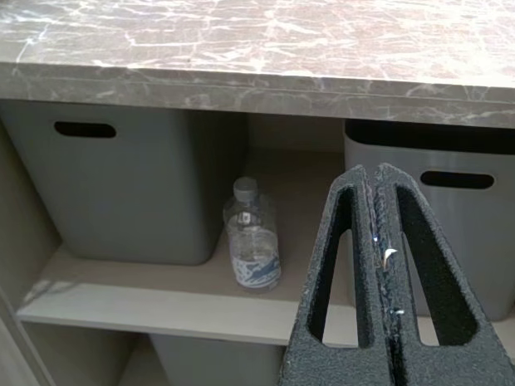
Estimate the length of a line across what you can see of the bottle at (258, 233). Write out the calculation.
Actual span ≈ 6.6 cm
Endpoints: (229, 238), (275, 231)
Span in pixels = √((275 - 229)² + (238 - 231)²) = 47 px
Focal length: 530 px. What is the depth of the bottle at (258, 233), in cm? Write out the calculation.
Depth = focal length × actual span / span in pixels = 530 × 6.6 / 47 = 74.4 cm
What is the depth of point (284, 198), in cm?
95.9
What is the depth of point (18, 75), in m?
0.45
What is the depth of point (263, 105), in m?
0.44
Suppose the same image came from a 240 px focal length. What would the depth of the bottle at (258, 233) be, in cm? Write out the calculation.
Depth = focal length × actual span / span in pixels = 240 × 6.6 / 47 = 33.7 cm
